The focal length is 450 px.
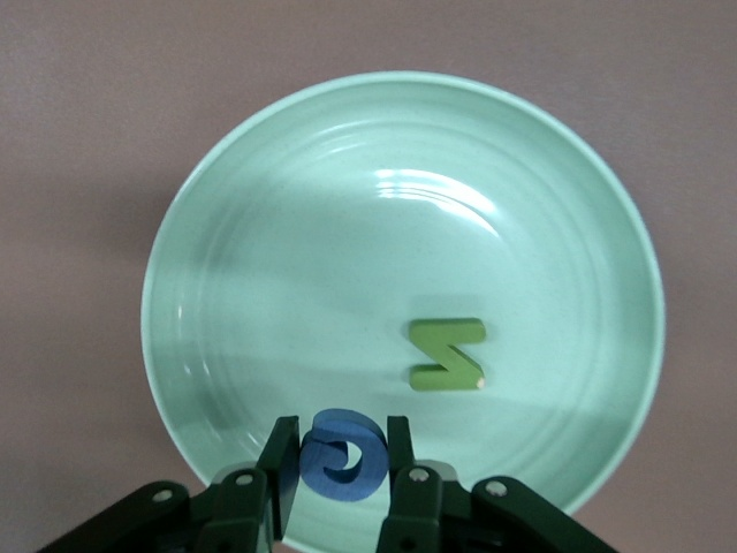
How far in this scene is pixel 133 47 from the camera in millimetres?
175

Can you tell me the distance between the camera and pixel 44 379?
0.670ft

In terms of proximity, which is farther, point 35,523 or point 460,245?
point 35,523

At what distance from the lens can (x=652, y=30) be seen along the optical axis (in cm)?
16.6

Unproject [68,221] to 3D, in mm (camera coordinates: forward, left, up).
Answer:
(189, 130, 24)

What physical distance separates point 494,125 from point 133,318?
17.1cm

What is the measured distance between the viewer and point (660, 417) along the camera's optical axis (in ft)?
0.639

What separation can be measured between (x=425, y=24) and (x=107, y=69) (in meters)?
0.127

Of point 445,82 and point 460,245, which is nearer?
point 445,82

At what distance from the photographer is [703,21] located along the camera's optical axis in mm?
165

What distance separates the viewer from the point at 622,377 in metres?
0.173

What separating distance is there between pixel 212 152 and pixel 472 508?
13.8cm

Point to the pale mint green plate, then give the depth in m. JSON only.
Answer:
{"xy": [288, 229], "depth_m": 0.181}

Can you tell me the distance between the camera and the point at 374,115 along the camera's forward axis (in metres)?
0.165

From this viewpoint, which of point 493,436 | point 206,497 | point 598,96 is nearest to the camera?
point 206,497

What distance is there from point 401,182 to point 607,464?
0.136 metres

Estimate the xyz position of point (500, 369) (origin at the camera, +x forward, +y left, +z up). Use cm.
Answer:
(18.8, -5.5, -3.9)

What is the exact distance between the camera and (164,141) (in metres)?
0.181
